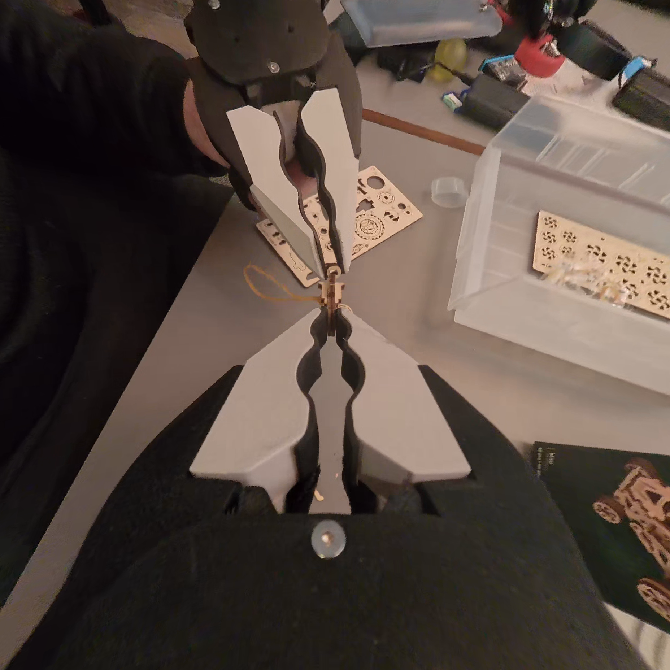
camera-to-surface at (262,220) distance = 12.1 inches.
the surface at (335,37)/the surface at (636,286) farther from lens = The surface at (636,286).
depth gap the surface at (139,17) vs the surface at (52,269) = 49.4 inches.
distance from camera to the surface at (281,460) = 2.6 inches.
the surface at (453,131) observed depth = 15.4 inches.
